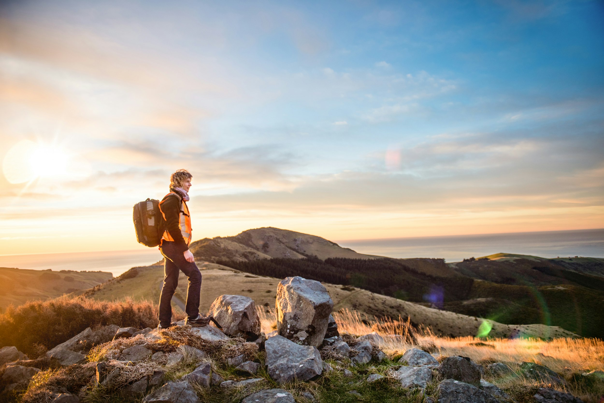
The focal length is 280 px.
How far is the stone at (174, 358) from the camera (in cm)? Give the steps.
Edge pixels: (167, 358), (183, 358)
Real span ≈ 30.2 cm
Span in the image = 183 - 167 = 16 px
Distance from the camera = focal length · real span / span in the image = 280 · 30.2 / 16 = 528.5 cm
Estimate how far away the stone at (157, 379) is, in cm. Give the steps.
Edge pixels: (161, 370), (152, 387)
Real span ≈ 30.6 cm
Span in the image = √((161 - 152)² + (387 - 370)²) = 19 px
Distance from the camera = focal length · real span / span in the image = 280 · 30.6 / 19 = 450.9 cm
